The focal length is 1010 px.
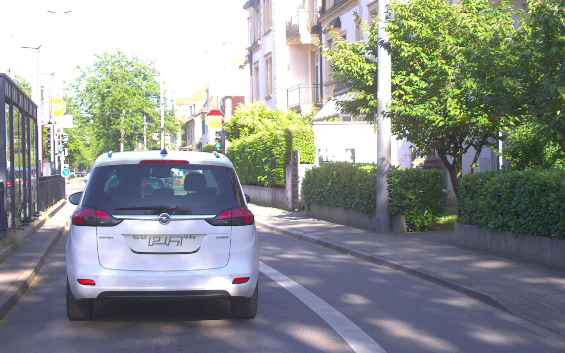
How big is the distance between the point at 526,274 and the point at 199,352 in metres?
5.97

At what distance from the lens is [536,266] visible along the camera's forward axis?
44.8 feet

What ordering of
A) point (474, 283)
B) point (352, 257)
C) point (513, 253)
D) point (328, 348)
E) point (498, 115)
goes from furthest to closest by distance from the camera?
point (498, 115) → point (352, 257) → point (513, 253) → point (474, 283) → point (328, 348)

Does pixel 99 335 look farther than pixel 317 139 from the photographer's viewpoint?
No

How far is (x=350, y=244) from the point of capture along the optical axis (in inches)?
730

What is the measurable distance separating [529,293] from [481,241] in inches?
188

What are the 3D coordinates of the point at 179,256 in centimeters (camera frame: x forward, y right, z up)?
(876, -88, -72)

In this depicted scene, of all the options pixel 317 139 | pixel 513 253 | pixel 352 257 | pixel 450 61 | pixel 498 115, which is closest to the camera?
pixel 513 253

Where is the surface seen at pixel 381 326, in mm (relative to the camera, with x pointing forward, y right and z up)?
(9513, 949, -1440)

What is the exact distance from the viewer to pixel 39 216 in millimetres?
21676

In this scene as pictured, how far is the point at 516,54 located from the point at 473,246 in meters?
3.12

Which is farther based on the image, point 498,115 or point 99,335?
point 498,115

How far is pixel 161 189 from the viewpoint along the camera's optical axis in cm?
885

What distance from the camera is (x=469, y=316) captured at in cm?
1020

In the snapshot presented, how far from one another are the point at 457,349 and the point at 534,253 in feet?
20.0

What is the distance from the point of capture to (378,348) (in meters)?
8.40

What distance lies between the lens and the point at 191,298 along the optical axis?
8.68 meters

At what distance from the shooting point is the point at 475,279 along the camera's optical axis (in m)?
12.8

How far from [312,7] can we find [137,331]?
41.4 metres

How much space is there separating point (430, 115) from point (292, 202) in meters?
12.7

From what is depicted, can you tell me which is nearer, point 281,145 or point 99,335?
point 99,335

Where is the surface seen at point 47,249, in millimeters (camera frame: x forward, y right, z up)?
(16675, -3850, -1253)

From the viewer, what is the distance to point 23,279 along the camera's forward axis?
12.3 m
